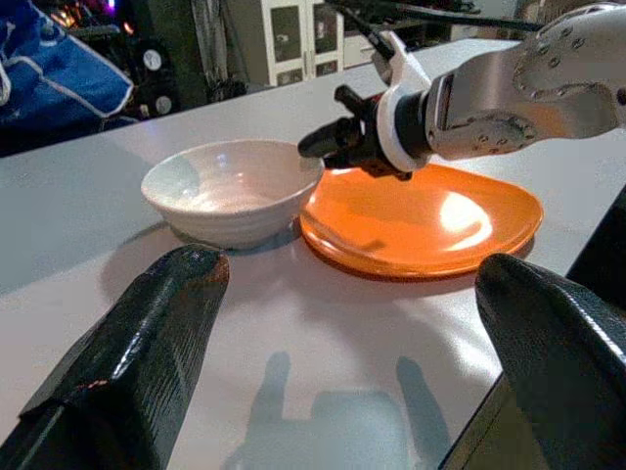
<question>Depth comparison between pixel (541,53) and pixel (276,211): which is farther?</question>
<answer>pixel (276,211)</answer>
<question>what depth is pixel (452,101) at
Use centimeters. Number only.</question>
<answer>26.3</answer>
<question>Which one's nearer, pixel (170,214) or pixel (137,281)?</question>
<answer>pixel (137,281)</answer>
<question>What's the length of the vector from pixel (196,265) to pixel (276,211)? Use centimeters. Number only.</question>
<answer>23.2</answer>
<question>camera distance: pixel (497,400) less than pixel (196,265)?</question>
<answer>no</answer>
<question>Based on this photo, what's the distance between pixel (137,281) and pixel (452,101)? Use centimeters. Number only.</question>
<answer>24.5</answer>
